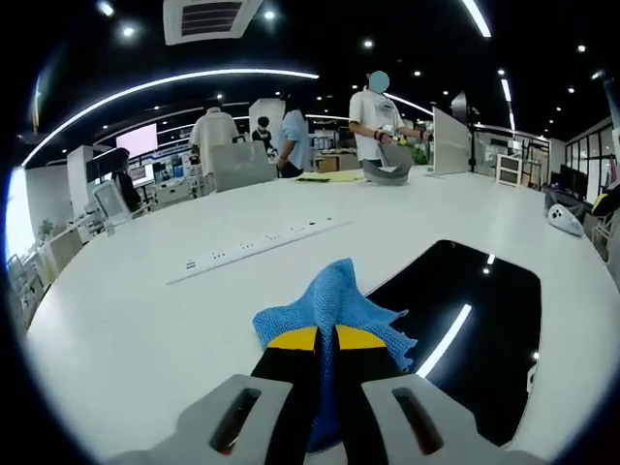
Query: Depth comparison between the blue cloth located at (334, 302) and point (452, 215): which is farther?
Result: Point (452, 215).
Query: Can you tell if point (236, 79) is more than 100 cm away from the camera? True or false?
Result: True.
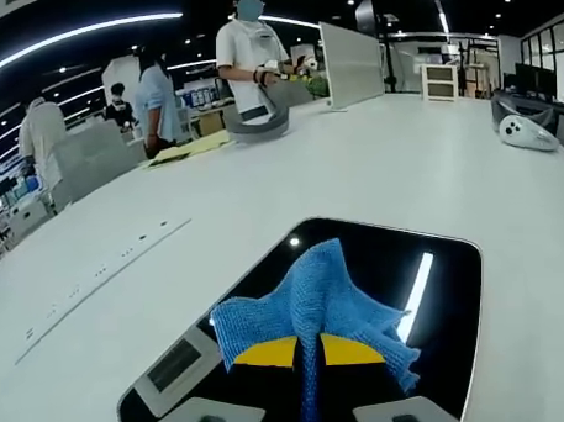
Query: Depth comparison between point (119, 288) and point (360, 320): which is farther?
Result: Point (119, 288).
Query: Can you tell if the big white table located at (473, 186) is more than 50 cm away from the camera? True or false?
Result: False.
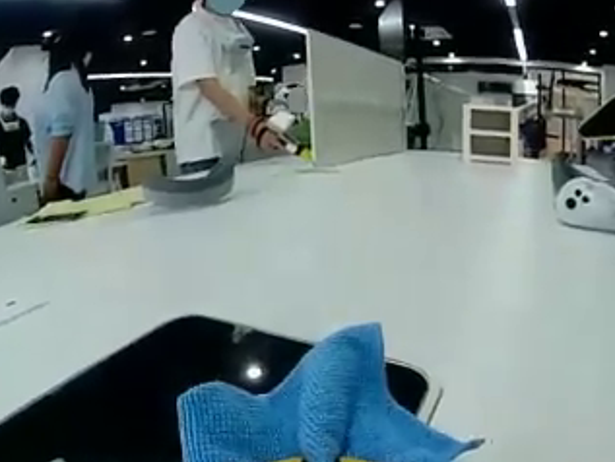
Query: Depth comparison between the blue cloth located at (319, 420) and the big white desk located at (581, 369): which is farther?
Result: The big white desk.
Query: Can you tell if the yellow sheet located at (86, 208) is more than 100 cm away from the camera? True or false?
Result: False.
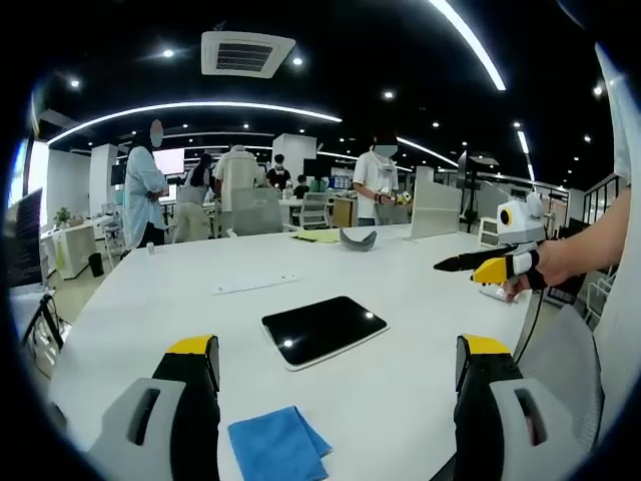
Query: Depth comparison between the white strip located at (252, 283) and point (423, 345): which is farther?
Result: The white strip located at (252, 283).
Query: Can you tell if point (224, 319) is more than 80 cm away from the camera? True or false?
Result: False.
